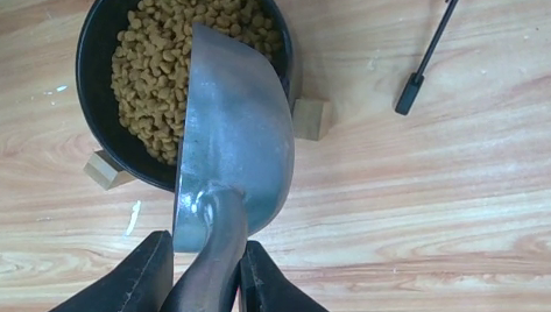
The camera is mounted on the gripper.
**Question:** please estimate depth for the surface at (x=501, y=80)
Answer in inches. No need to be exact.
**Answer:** I'd say 11 inches.

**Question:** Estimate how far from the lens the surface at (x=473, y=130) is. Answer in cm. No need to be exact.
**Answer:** Close to 29 centimeters.

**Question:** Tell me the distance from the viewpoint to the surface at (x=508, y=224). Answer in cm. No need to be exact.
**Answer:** The depth is 29 centimeters.

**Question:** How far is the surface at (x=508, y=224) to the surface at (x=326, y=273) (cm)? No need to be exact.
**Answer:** Estimated: 11 centimeters.

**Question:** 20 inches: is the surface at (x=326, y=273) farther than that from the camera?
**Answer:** no

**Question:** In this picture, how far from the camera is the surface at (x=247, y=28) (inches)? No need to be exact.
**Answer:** Approximately 11 inches.

